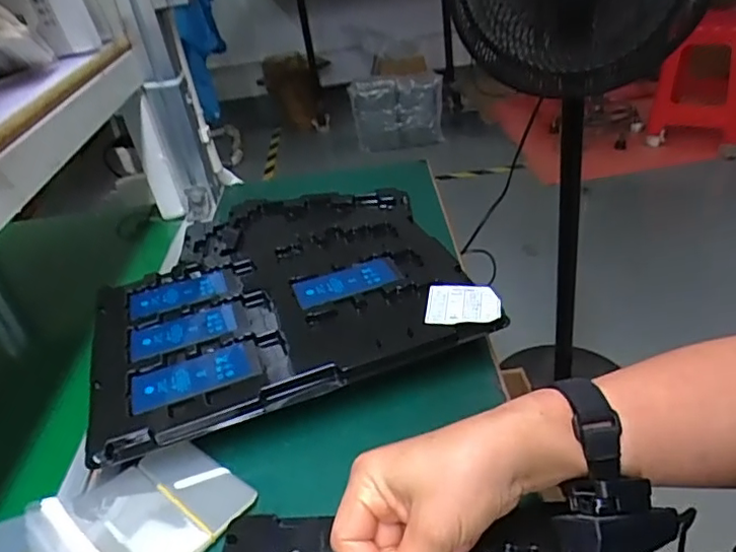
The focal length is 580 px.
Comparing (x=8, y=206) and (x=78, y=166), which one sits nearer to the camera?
(x=8, y=206)

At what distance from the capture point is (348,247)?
0.609m

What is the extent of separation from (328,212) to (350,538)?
0.437m

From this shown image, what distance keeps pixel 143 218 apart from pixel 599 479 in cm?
68.9

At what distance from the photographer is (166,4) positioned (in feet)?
2.087

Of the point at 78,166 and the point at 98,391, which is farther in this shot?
the point at 78,166

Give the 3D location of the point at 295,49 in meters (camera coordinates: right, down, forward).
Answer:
(-0.347, -1.086, 2.767)

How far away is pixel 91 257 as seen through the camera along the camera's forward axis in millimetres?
778

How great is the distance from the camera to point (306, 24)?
2.593 metres

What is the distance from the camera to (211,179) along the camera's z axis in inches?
30.64

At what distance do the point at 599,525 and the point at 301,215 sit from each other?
485 mm

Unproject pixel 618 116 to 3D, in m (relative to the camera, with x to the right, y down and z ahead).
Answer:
(1.026, -0.653, 2.361)

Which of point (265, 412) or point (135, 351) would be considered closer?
point (265, 412)

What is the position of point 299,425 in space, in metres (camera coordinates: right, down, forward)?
(-0.052, 0.113, 0.437)

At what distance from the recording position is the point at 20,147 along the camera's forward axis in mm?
423

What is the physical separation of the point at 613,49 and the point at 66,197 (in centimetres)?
76.7

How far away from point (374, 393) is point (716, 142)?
2.608m

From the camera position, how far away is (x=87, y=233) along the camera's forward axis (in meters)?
0.778

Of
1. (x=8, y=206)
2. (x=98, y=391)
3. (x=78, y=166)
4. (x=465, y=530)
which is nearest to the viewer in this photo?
(x=465, y=530)

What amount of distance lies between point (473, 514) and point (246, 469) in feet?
0.643

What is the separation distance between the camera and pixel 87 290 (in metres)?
0.789

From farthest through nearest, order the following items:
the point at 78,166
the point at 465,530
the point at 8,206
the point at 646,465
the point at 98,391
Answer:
the point at 78,166 > the point at 98,391 > the point at 8,206 > the point at 646,465 > the point at 465,530

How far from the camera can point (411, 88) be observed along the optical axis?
7.864 ft
